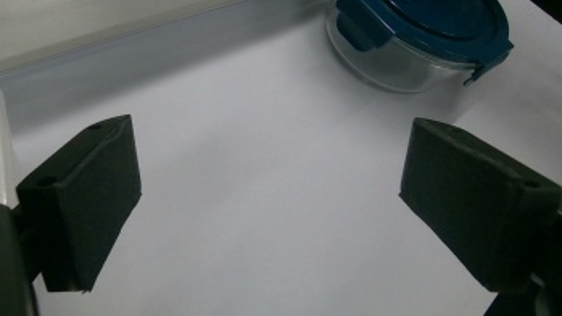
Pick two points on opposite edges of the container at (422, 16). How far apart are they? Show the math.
Physical span: about 14.5 cm
Edge pixels: (326, 22), (508, 22)
Span in the image = 508 - 326 = 182 px
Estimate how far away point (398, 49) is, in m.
0.25
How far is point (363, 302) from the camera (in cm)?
21.0
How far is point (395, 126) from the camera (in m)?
0.29
